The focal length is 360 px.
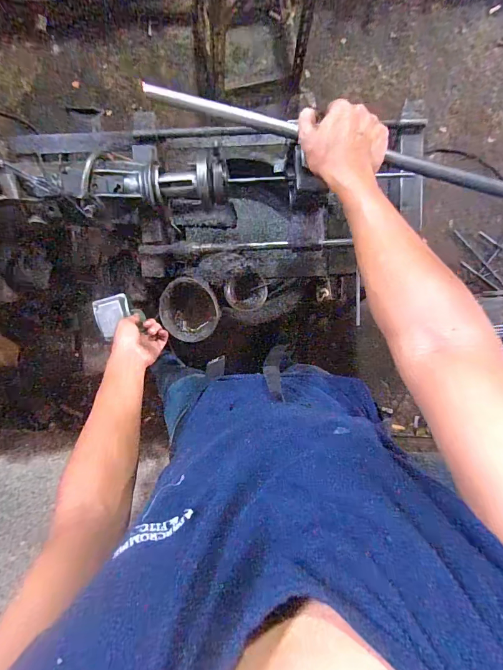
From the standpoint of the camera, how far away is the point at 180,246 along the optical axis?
0.671 meters

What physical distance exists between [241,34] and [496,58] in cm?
94.9

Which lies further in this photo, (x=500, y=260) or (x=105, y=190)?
(x=500, y=260)

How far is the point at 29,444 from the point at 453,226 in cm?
177.2

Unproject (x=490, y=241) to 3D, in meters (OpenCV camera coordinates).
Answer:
(0.913, -0.359, 1.370)

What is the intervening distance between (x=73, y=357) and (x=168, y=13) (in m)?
1.283

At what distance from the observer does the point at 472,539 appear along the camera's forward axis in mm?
217

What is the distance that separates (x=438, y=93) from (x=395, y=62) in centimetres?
20.6

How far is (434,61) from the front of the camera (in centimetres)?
136.3

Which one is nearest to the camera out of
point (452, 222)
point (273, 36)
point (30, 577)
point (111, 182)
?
point (30, 577)

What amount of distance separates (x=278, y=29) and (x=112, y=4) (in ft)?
2.016

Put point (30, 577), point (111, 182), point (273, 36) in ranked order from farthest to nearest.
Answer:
point (273, 36)
point (111, 182)
point (30, 577)

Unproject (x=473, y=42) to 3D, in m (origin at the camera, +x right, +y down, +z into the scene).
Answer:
(0.823, -1.085, 1.329)

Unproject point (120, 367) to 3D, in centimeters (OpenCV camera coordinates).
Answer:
(-19.2, 4.7, 52.3)

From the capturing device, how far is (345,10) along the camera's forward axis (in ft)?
4.258

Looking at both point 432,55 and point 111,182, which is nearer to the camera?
point 111,182

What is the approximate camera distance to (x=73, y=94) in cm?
129.7

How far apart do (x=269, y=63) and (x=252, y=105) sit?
143mm

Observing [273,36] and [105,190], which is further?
[273,36]

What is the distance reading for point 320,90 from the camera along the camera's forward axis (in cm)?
134.9

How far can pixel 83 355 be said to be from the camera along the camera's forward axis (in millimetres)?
1223

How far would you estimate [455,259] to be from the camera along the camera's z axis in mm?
1398

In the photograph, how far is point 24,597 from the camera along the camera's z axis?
0.914ft
